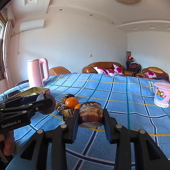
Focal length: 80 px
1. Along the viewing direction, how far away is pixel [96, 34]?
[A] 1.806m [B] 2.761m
[B] 2.761m
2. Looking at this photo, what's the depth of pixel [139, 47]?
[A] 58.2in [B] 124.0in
[B] 124.0in
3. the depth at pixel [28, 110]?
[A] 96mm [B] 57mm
[A] 96mm
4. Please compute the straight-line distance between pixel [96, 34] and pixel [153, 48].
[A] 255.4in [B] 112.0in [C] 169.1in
[B] 112.0in
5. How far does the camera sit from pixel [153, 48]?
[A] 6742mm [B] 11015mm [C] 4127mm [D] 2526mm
[D] 2526mm
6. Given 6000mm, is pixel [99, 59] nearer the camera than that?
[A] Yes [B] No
[A] Yes
